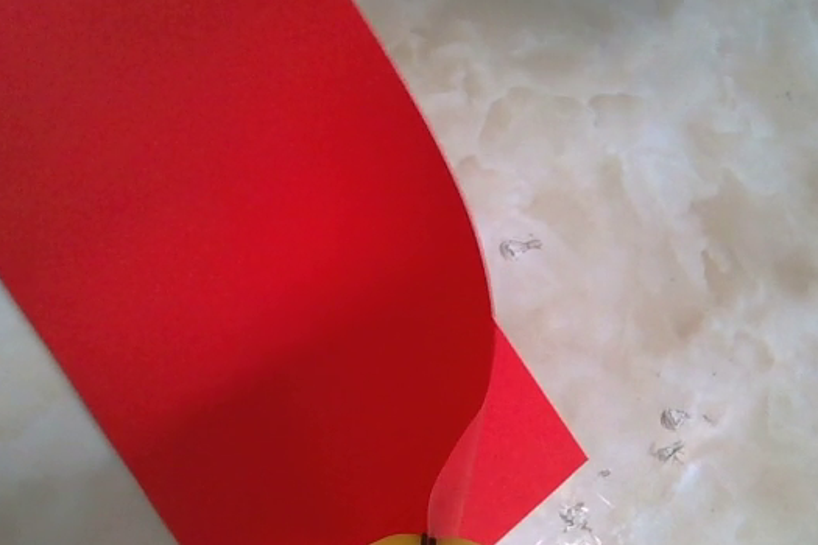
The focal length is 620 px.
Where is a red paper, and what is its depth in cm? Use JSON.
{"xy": [190, 164], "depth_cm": 15.4}
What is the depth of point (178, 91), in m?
0.16
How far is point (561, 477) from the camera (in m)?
0.17
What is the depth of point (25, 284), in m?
0.14
